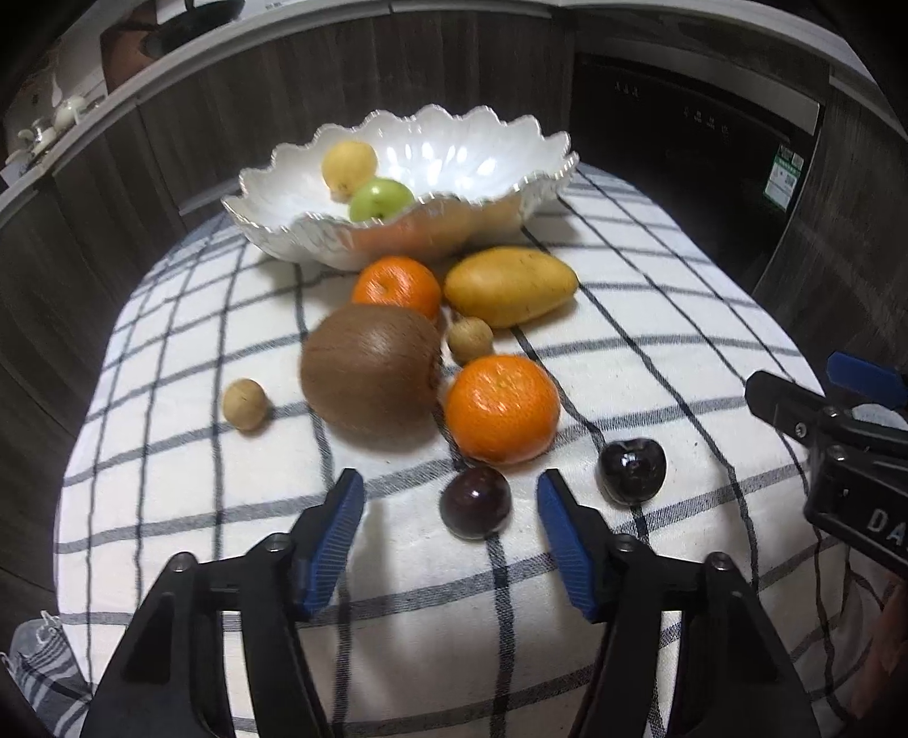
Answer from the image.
Which is farther from the spot the photo was taken from, the white scalloped bowl or the checked cloth? Answer: the white scalloped bowl
Can the hand, opened 10 cm, get around the brown kiwi? Answer: yes
Let me know the depth of the yellow mango. Use cm. Answer: 17.0 cm
